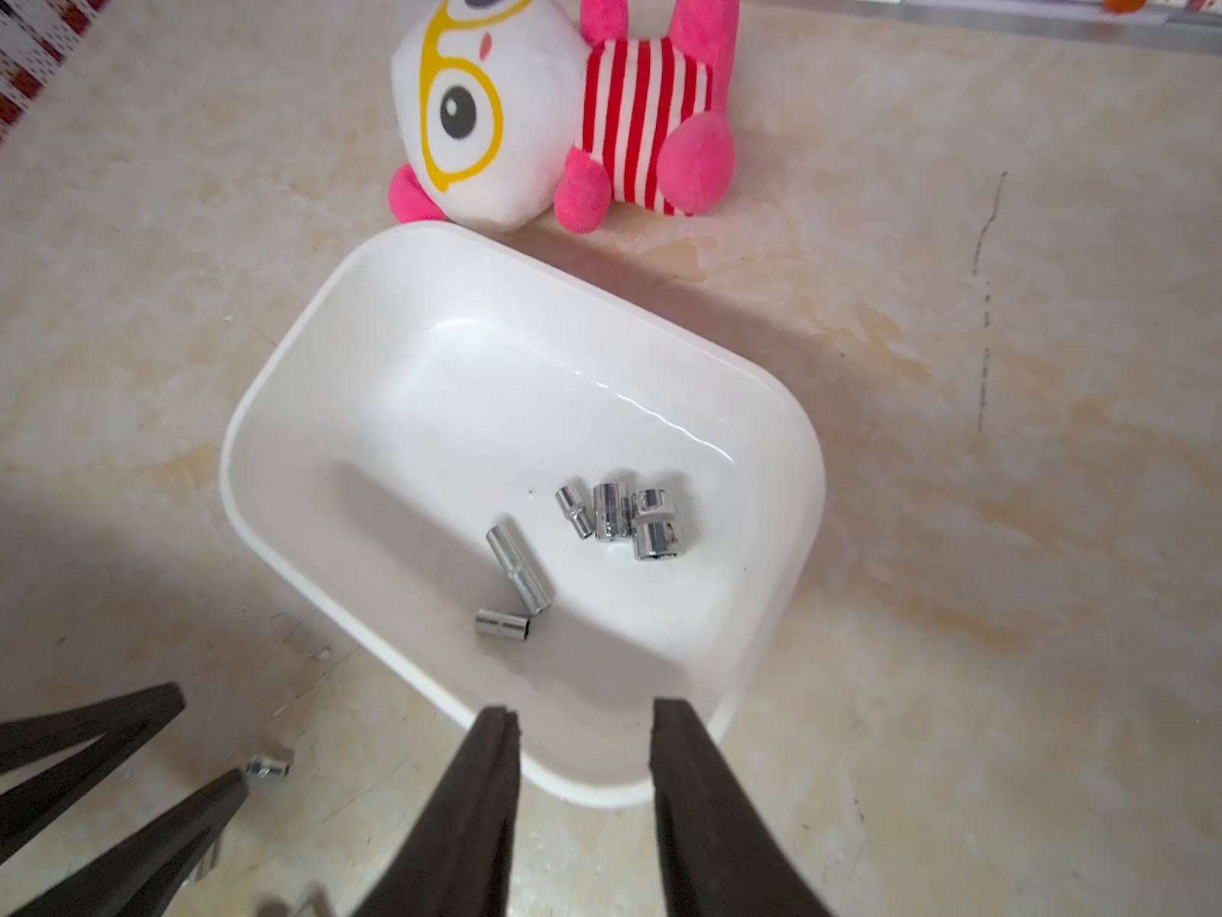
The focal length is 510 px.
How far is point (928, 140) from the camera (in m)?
0.299
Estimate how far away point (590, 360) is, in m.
0.270
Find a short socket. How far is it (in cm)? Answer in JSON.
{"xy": [504, 623], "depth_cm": 25.1}
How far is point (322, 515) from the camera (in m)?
0.273
